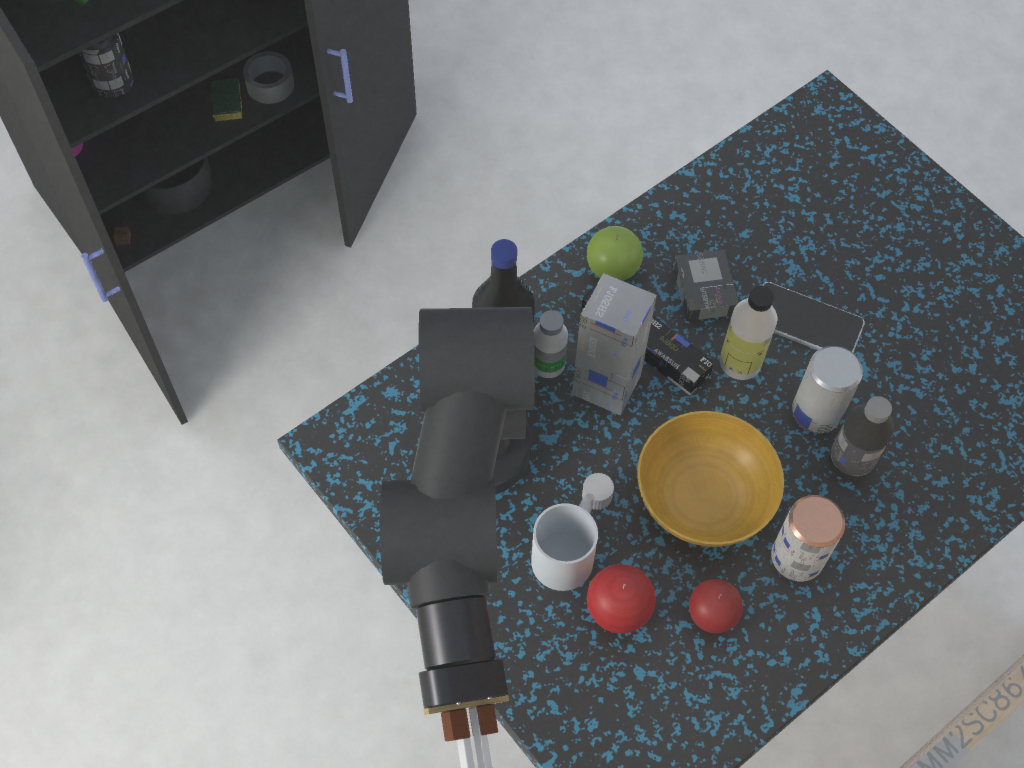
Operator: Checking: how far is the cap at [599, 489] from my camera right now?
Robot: Roughly 1.73 m.
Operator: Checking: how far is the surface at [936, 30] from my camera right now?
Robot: Roughly 3.26 m.
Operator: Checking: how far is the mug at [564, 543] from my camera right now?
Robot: Roughly 1.72 m.
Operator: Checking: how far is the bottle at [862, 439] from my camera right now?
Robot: Roughly 1.68 m.
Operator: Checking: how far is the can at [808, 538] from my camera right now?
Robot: Roughly 1.60 m.
